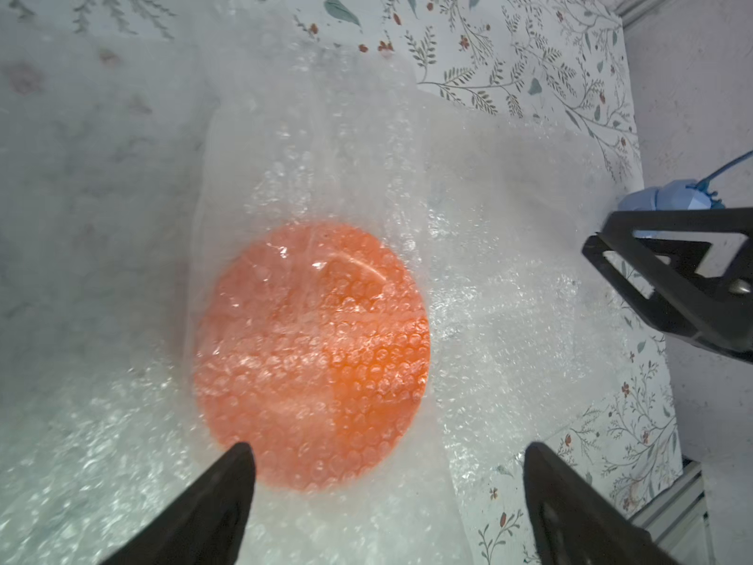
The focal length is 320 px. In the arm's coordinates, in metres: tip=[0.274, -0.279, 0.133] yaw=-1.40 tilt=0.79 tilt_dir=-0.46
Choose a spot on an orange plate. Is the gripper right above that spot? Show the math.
Orange plate: pixel (311, 357)
Going straight down, the gripper lands at: (302, 395)
Offset right in the image ≈ 0.004 m
Offset up in the image ≈ 0.020 m
Image right, in the arm's axes = (cos(yaw), sin(yaw)) = (cos(-1.40), sin(-1.40)) = (0.170, -0.985)
Image up, in the arm's axes = (-sin(yaw), cos(yaw)) = (0.985, 0.170)
Move = offset right × image right + offset up × image up = 0.004 × (0.170, -0.985) + 0.020 × (0.985, 0.170) = (0.020, -0.001) m
Goal = tip + move = (0.274, -0.279) + (0.020, -0.001) = (0.294, -0.280) m
Distance to move = √(0.020² + (-0.001)²) = 0.02002 m
Lined up (within 0.02 m)? 0.02002 ≥ 0.02, so no
